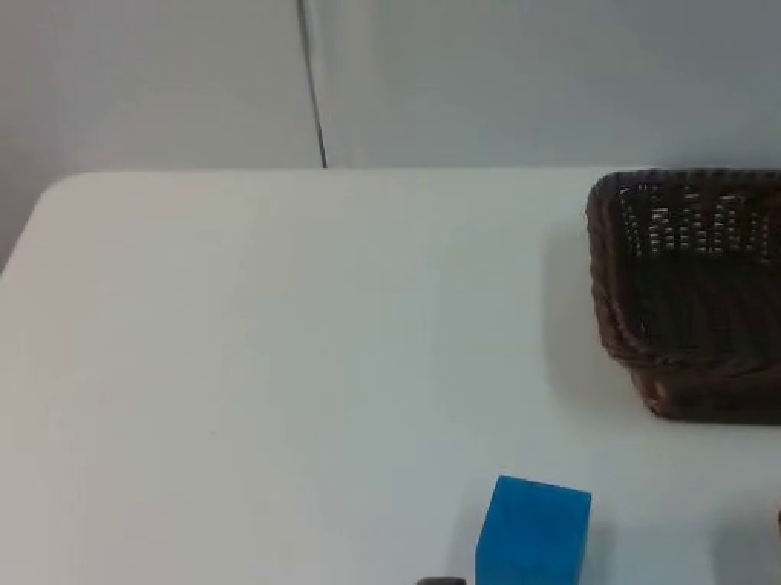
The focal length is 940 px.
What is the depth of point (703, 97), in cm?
72.2
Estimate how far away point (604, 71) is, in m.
0.701
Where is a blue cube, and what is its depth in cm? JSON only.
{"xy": [536, 524], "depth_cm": 45.8}
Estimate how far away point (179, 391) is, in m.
0.580
